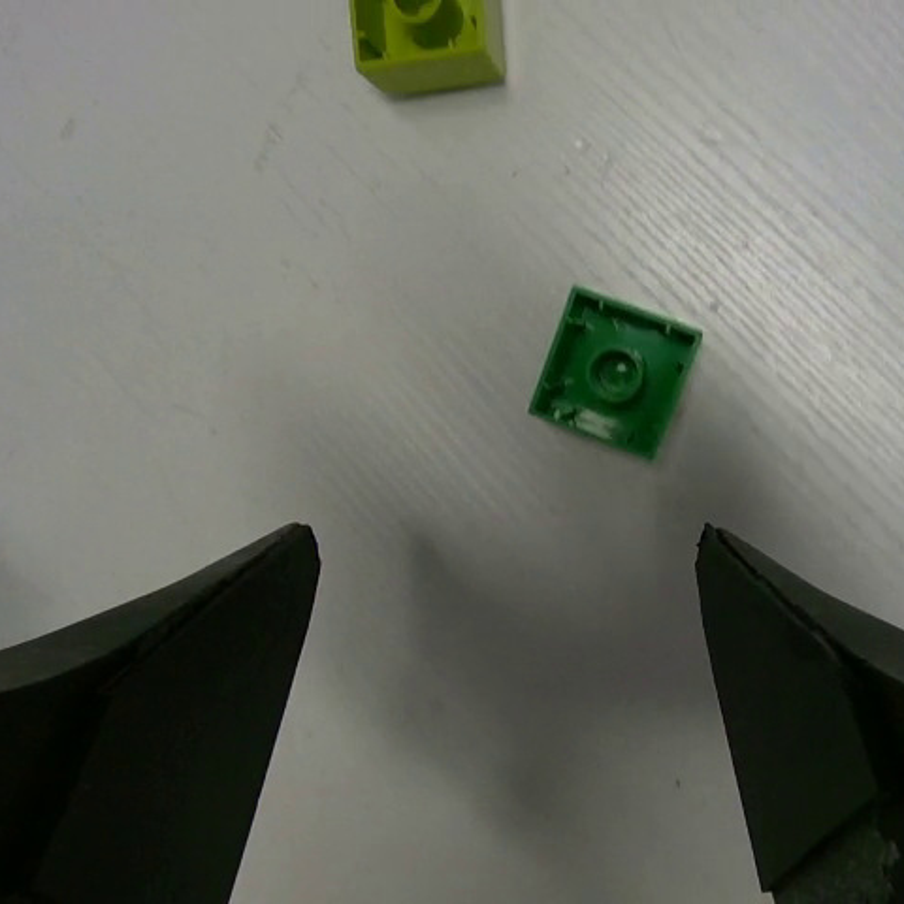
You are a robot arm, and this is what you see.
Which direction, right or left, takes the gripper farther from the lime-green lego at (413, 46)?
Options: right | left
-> right
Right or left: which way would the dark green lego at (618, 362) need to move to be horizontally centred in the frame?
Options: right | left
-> left
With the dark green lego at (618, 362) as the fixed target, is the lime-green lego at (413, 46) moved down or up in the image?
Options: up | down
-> down
